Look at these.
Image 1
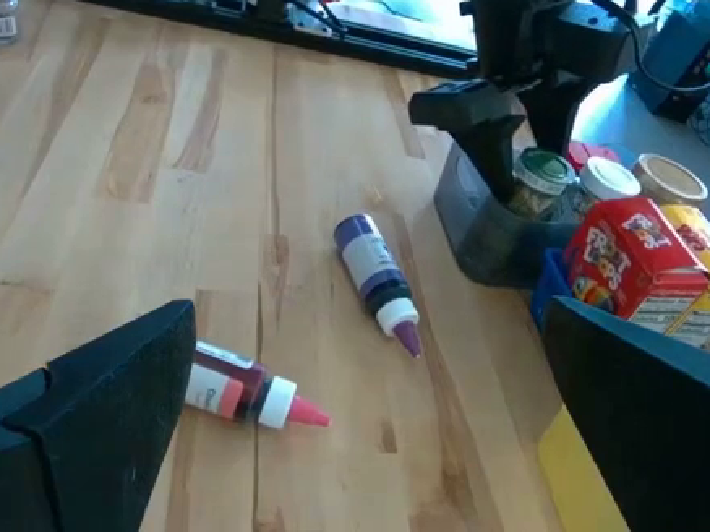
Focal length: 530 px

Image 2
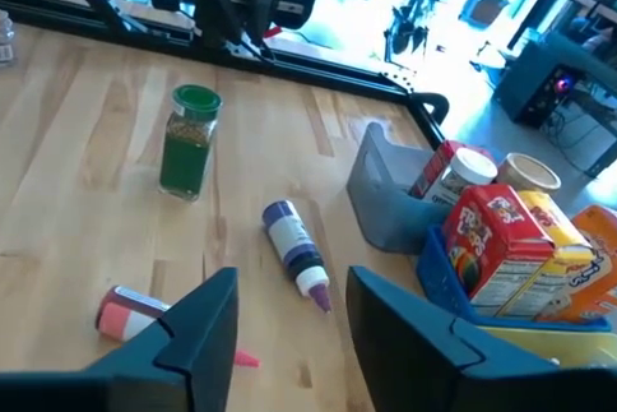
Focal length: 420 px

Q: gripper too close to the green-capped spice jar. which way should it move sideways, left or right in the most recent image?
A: right
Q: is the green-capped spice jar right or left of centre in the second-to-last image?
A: right
